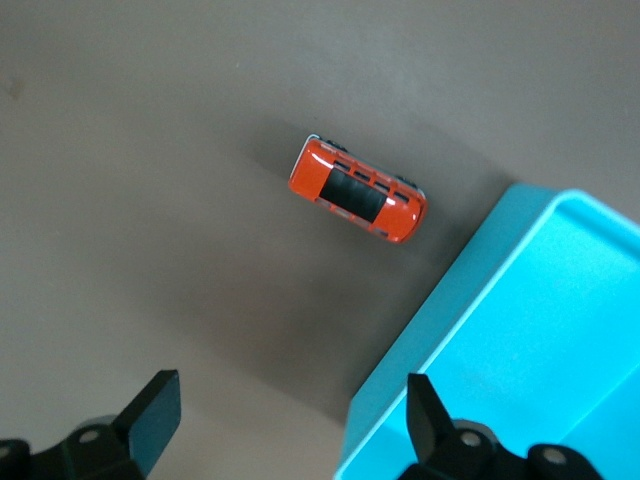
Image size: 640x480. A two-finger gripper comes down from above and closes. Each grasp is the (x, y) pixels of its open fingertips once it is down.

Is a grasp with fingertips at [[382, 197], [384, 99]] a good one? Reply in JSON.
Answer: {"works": false, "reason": "finger_hits_object"}

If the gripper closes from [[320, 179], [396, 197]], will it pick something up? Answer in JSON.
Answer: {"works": false, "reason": "too_narrow"}

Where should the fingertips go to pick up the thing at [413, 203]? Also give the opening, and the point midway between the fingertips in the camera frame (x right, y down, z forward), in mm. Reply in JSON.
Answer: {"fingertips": [[341, 221], [377, 153]], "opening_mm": 65, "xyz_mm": [31, -45, 326]}

